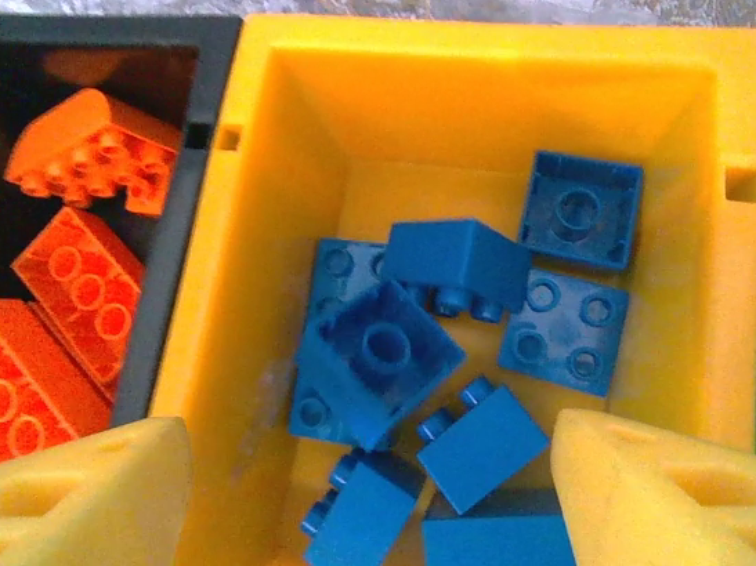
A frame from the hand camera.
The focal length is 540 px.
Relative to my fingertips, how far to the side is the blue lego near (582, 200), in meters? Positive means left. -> -0.064
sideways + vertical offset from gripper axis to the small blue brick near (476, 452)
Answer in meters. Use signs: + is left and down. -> (-0.029, 0.042)
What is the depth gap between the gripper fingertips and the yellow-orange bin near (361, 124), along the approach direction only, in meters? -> 0.094
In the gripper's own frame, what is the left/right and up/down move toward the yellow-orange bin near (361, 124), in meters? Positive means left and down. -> (0.002, -0.032)
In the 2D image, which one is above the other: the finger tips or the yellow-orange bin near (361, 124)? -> The yellow-orange bin near (361, 124).
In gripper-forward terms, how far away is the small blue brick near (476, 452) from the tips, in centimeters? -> 3.6
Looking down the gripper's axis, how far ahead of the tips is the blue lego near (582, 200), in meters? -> 0.081
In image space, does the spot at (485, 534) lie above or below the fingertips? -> Below.
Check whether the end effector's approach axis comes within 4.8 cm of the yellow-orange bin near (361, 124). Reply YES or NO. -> YES.
